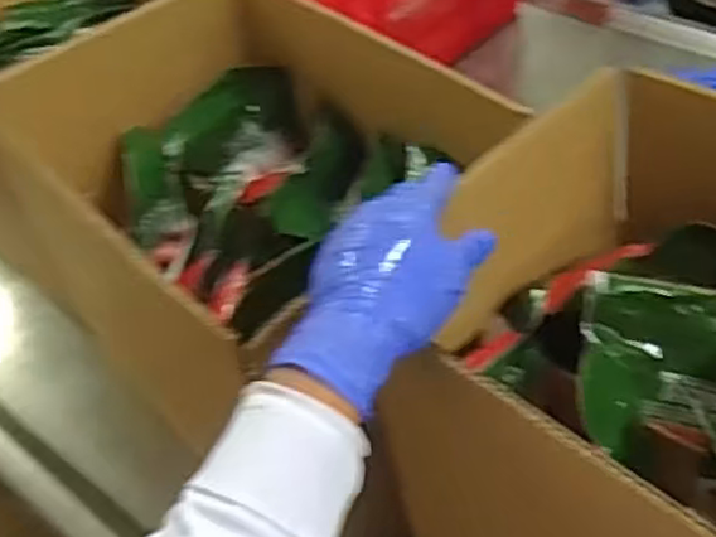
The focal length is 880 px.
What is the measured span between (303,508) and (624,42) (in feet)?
4.121

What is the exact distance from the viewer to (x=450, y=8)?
52.81 inches

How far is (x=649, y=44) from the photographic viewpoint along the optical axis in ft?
4.640

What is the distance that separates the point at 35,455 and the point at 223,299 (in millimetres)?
305

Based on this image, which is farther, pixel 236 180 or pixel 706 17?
pixel 706 17

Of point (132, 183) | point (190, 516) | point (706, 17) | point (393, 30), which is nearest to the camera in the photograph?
point (190, 516)

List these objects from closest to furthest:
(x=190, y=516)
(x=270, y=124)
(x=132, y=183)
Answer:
(x=190, y=516) → (x=132, y=183) → (x=270, y=124)

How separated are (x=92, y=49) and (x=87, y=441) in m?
0.396

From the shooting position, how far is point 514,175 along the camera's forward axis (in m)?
0.585

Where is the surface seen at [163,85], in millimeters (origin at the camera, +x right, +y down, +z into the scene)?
(-182, -174, 866)

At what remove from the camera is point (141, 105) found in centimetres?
86.0

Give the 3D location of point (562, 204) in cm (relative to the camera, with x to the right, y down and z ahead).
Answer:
(14.8, -4.6, 62.2)

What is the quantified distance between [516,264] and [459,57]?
2.753 feet

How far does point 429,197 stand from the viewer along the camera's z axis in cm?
47.6

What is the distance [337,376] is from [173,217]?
1.570ft

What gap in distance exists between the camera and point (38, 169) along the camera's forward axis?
0.802 meters

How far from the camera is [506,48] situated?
1395 mm

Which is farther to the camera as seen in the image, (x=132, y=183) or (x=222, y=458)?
(x=132, y=183)

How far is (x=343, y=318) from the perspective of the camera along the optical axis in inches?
16.29

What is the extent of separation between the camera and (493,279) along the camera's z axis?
605mm

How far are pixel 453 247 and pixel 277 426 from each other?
0.134 metres

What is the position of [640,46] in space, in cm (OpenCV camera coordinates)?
(46.9, -36.8, 142.4)

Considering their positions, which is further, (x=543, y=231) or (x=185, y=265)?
(x=185, y=265)
